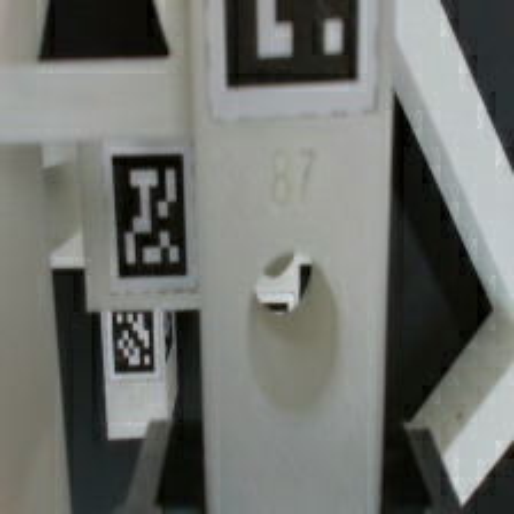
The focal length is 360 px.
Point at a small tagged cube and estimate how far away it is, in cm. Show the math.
Position in the image: (141, 349)
Opposite edges: (106, 376), (175, 373)
Size in the image = √((175 − 106)² + (376 − 373)²) = 69 px
Actual size ≈ 3.8 cm
Distance from the camera = focal length × actual size / size in the image = 360 × 3.8 / 69 = 19.8 cm
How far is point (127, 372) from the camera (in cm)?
20.4
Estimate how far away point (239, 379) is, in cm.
6.2
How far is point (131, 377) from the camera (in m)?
0.20
